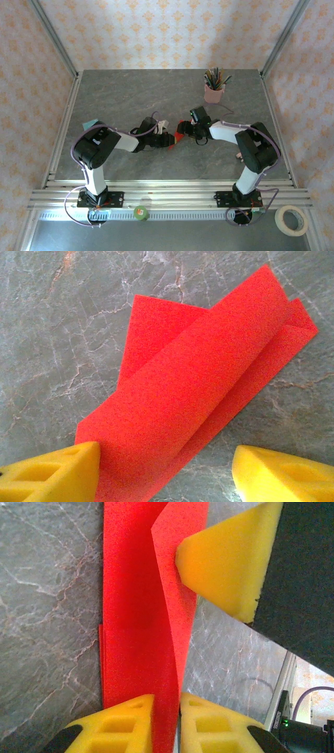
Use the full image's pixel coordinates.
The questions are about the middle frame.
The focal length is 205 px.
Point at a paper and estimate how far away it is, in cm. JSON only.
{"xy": [198, 387], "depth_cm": 7.6}
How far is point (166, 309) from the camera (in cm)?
9.5
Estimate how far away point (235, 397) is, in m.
0.081
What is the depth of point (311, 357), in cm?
7.4
